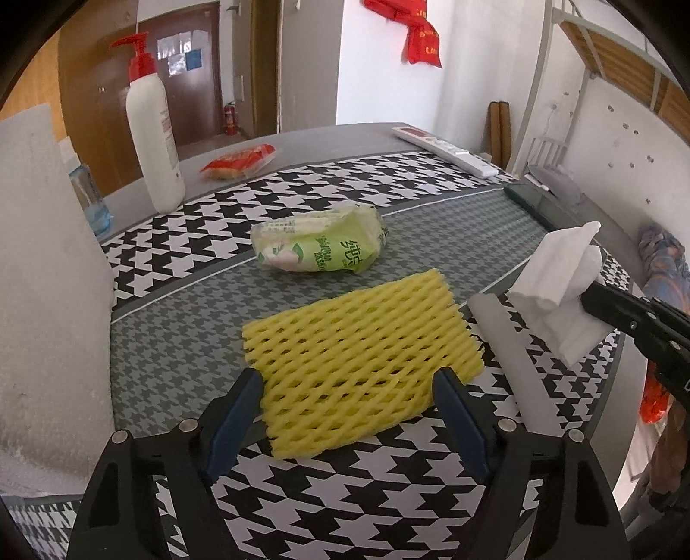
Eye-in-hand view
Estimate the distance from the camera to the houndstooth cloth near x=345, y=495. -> 92 mm
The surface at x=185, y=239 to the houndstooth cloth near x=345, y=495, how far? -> 216 mm
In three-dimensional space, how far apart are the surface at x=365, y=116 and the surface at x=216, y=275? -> 1377 mm
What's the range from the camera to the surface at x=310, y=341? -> 126 mm
